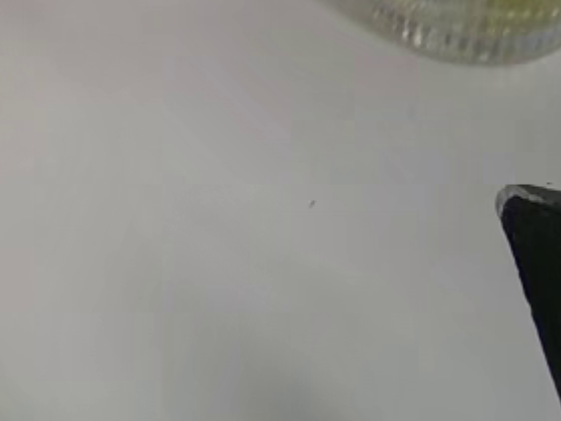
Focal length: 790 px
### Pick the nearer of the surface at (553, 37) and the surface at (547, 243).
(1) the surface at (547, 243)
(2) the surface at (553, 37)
1

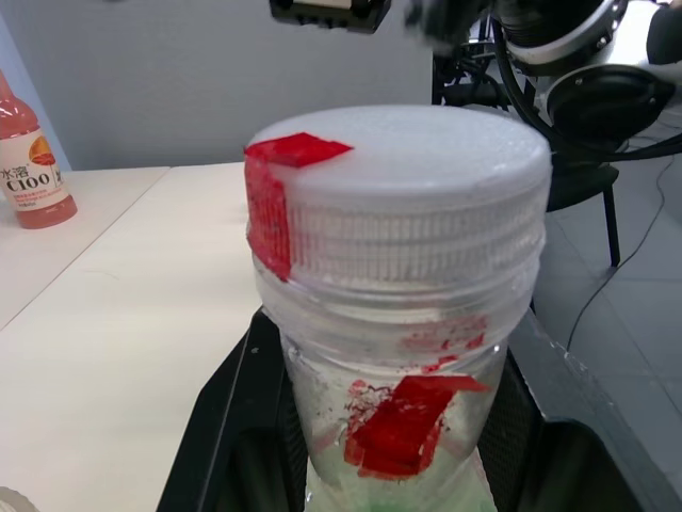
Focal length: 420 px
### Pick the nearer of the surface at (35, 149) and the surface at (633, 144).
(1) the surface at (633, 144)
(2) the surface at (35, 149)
1

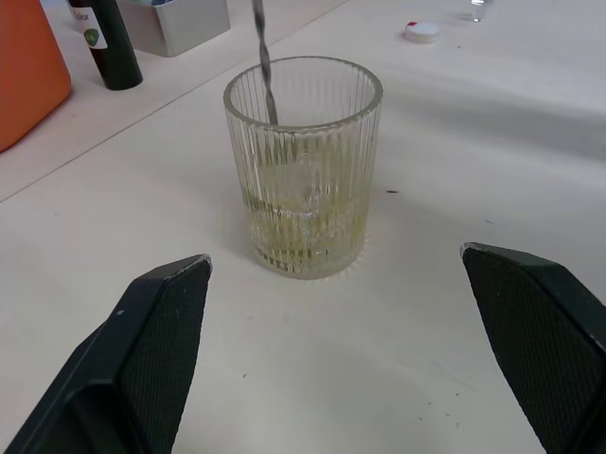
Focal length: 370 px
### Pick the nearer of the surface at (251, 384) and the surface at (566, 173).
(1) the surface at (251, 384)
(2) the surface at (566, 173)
1

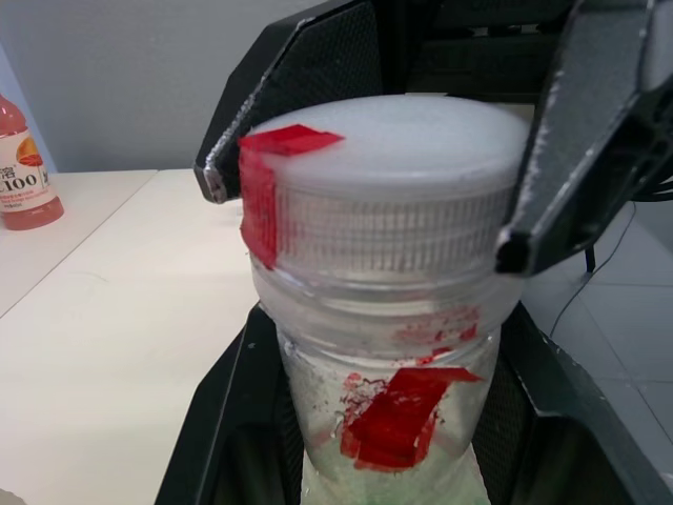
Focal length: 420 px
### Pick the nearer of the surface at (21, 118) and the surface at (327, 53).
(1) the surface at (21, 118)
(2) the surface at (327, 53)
2

